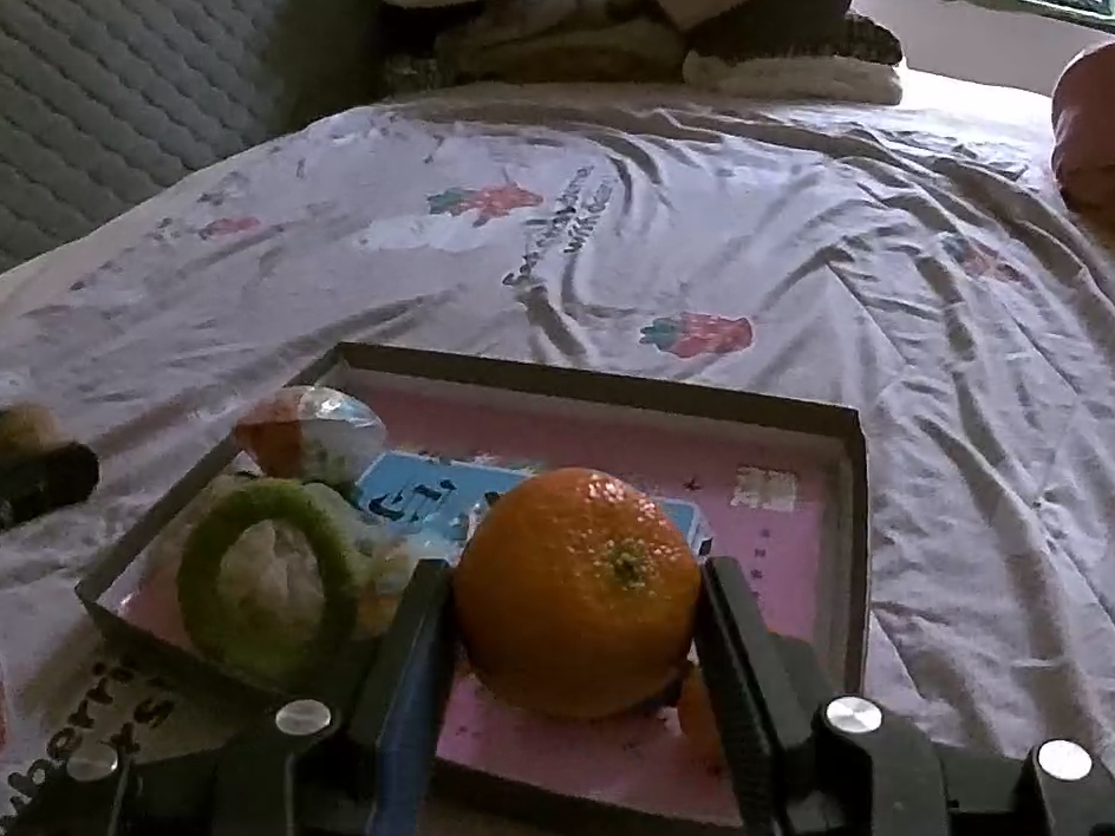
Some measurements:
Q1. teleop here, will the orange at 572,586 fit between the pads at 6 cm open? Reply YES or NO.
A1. YES

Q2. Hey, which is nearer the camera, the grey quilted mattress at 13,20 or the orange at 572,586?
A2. the orange

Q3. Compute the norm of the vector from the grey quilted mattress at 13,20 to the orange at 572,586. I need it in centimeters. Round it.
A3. approximately 98 cm

